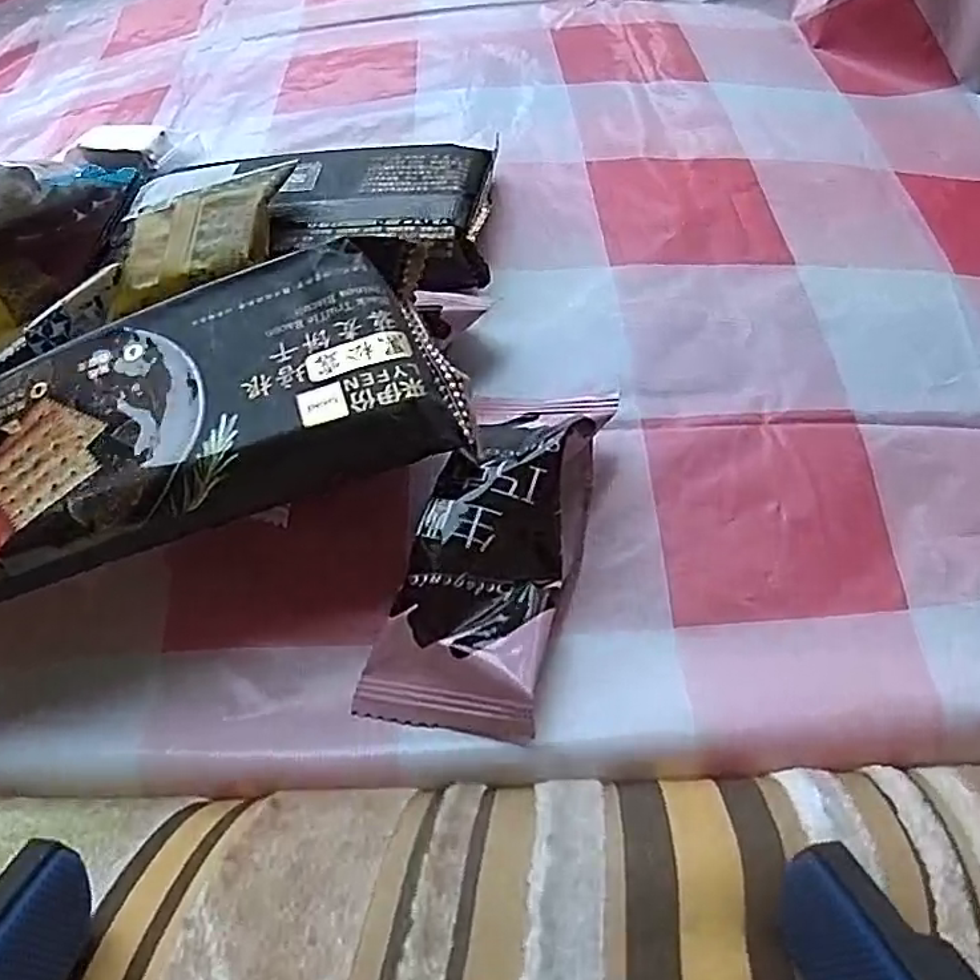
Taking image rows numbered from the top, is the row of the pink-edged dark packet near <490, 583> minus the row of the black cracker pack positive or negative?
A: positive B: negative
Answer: A
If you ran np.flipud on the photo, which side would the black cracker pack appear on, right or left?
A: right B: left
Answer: B
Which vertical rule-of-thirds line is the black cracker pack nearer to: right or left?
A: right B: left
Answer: B
